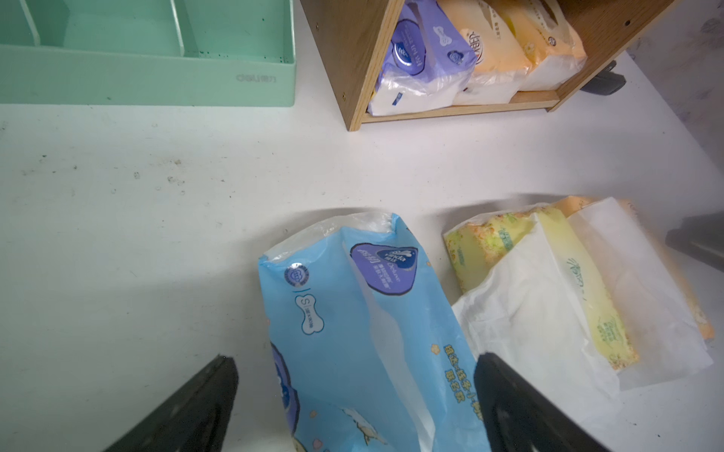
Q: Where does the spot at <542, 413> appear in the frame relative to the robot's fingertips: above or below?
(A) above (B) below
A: (B) below
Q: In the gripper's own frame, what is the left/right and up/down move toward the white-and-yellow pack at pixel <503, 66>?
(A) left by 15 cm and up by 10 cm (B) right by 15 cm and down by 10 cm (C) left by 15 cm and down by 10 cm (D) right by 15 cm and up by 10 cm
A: (D) right by 15 cm and up by 10 cm
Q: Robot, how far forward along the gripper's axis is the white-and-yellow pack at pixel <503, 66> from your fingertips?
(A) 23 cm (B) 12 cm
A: (A) 23 cm
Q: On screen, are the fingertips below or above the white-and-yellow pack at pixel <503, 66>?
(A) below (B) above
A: (A) below
